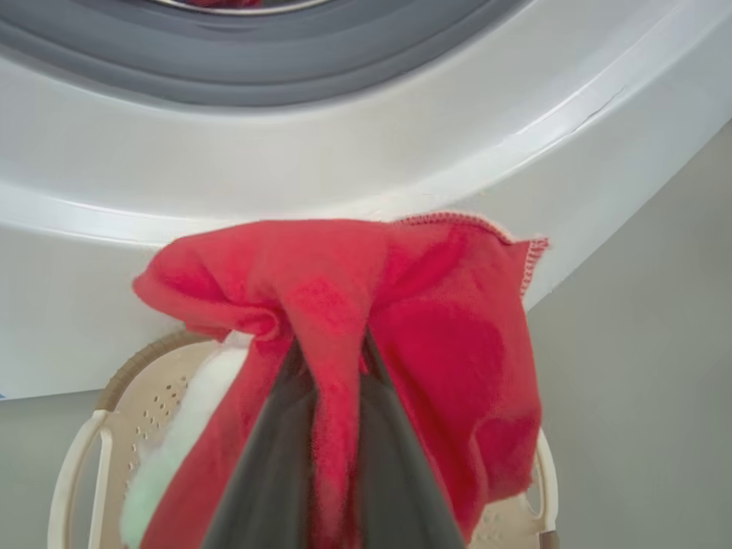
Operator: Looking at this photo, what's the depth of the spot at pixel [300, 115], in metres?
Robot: 0.190 m
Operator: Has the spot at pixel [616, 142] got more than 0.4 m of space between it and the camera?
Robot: no
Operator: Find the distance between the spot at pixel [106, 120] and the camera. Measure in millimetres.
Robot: 172 mm
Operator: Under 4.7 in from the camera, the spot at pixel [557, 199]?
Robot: no
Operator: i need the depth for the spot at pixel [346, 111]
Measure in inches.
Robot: 7.6 in
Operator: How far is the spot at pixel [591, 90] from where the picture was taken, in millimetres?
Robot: 195 mm
